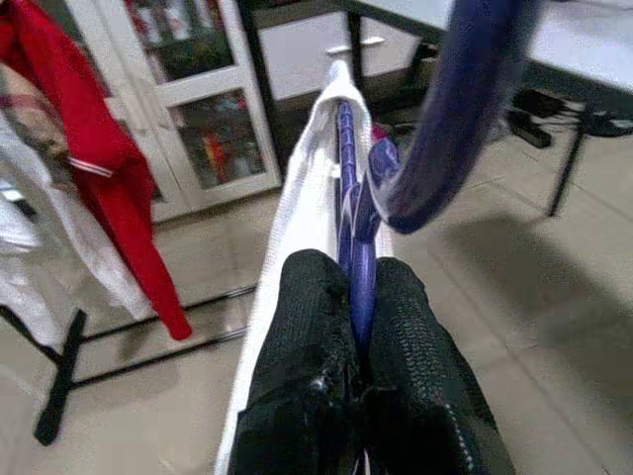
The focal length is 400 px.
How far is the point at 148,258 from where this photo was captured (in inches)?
28.78

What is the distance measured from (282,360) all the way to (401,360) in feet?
0.060

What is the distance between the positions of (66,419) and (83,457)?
119 mm

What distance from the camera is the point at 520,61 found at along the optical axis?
0.058 metres

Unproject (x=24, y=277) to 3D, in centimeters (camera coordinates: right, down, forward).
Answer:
(-50.9, 7.3, 68.7)

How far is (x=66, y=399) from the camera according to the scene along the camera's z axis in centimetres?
92.9

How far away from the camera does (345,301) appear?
0.072m

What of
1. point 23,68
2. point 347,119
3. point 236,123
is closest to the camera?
point 347,119

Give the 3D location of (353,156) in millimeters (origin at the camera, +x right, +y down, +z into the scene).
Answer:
(13, -29, 146)

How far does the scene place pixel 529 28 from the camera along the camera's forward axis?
2.21 inches

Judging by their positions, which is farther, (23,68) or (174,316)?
(174,316)

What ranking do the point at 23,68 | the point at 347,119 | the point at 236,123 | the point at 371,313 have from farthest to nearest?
the point at 236,123, the point at 23,68, the point at 347,119, the point at 371,313

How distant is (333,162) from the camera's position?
15.8 cm

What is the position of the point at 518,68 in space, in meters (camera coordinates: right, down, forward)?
(0.030, -0.025, 0.058)

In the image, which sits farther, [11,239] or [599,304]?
[599,304]

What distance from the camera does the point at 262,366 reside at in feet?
0.207

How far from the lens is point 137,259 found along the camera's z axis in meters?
0.711

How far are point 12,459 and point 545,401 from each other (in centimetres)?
110.0

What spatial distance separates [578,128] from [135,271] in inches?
40.08

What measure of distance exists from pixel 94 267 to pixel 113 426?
0.385 m

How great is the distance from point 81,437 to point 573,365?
103.8 centimetres

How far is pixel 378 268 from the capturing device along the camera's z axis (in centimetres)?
8.3

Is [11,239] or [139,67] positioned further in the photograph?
[139,67]
